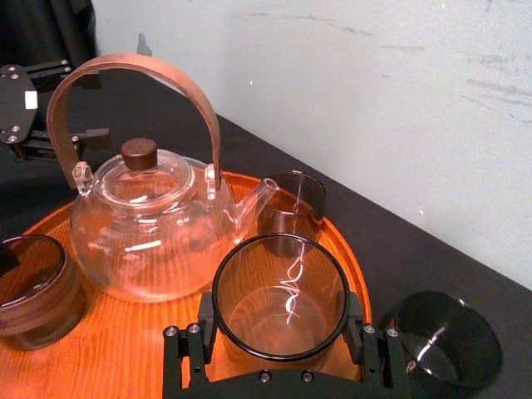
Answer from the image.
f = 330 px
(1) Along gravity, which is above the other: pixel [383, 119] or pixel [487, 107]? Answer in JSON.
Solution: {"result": "pixel [487, 107]"}
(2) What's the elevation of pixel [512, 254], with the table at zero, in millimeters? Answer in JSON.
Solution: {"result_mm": 20}
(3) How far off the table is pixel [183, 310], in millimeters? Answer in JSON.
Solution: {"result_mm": 0}
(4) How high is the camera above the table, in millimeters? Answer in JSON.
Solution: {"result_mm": 251}
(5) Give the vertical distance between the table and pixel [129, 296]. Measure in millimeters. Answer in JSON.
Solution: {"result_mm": 24}
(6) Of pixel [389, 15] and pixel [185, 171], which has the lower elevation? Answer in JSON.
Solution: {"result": "pixel [185, 171]"}
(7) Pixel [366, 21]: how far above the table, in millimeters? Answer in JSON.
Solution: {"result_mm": 191}
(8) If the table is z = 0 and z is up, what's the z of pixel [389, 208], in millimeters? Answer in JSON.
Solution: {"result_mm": 0}
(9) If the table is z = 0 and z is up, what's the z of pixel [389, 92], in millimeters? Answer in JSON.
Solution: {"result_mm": 131}
